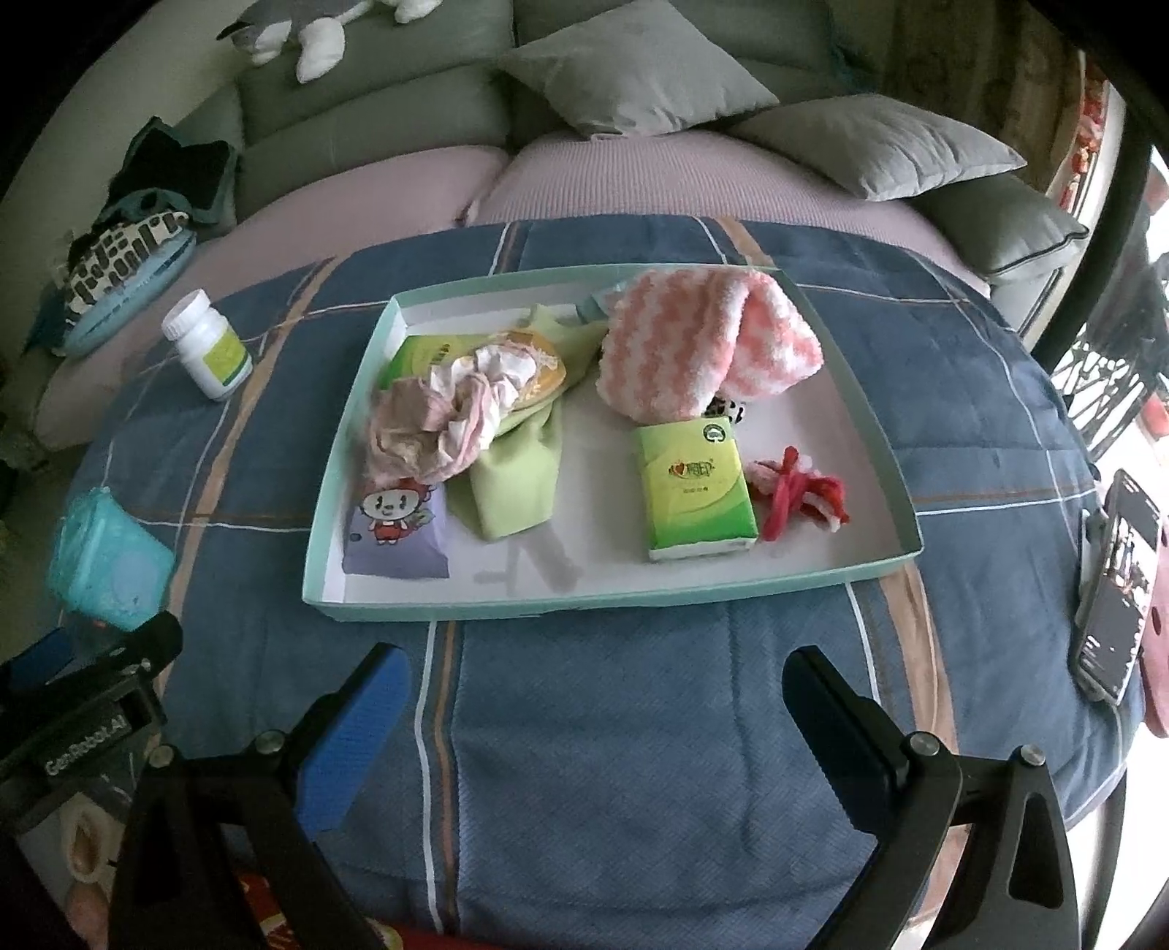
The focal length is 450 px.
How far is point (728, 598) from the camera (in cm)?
17.9
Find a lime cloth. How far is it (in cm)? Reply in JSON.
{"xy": [512, 483], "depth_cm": 20.2}
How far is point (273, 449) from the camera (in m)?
0.249
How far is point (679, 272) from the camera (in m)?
0.198
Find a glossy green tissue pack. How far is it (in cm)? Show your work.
Pixel: (695, 490)
Edges: (643, 493), (744, 477)
Apparent size = sqrt((744 - 643)^2 + (493 - 477)^2) = 102 px
Real size: about 4.5 cm
Depth = focal length * real size / apparent size = 450 * 4.5 / 102 = 19.9 cm
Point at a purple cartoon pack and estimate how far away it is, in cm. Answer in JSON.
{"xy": [399, 534], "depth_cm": 19.6}
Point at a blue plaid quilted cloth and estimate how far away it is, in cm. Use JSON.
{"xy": [622, 731], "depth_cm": 16.3}
